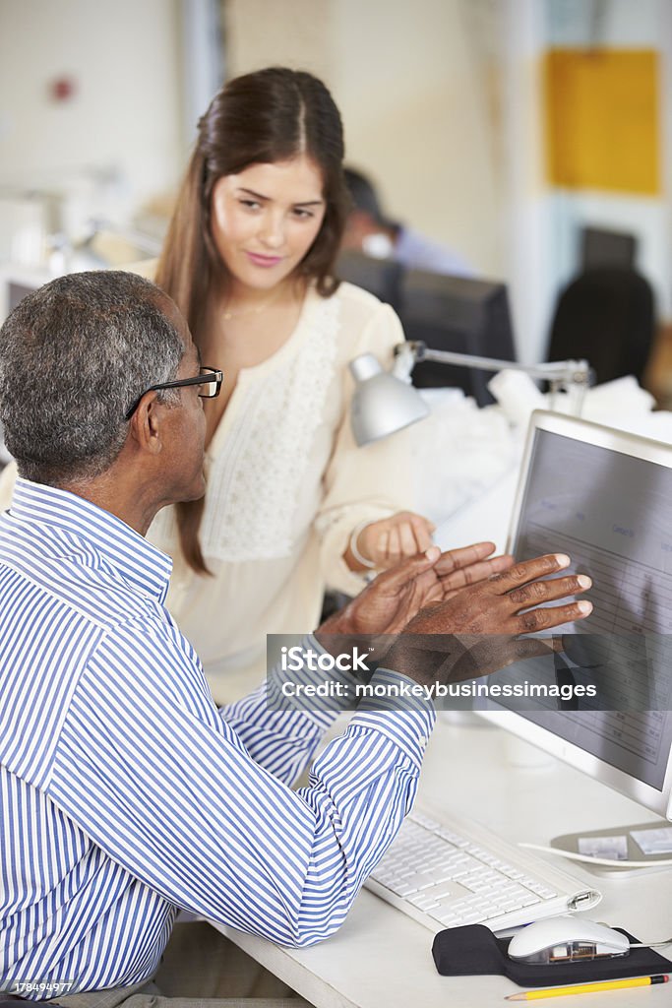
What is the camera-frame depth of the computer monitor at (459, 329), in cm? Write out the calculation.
Edges: (479, 279), (479, 406)
Actual span across the line of sight: about 19.1 cm
Span in the image = 406 - 279 = 127 px
Focal length: about 2400 px
Distance = focal length * actual span / span in the image = 2400 * 19.1 / 127 = 360.9 cm
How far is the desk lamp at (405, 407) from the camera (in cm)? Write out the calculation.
Edges: (350, 405), (590, 369)
Actual span across the line of sight: about 29.2 cm
Span in the image = sqrt((590 - 350)^2 + (405 - 369)^2) = 243 px
Distance = focal length * actual span / span in the image = 2400 * 29.2 / 243 = 288.4 cm
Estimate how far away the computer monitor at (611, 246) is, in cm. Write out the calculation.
Edges: (578, 248), (637, 248)
Actual span across the line of sight: about 19.7 cm
Span in the image = 637 - 578 = 59 px
Distance = focal length * actual span / span in the image = 2400 * 19.7 / 59 = 801.4 cm
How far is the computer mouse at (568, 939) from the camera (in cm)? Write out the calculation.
Edges: (507, 949), (628, 938)
Actual span across the line of sight: about 11.6 cm
Span in the image = sqrt((628 - 507)^2 + (949 - 938)^2) = 121 px
Distance = focal length * actual span / span in the image = 2400 * 11.6 / 121 = 230.1 cm
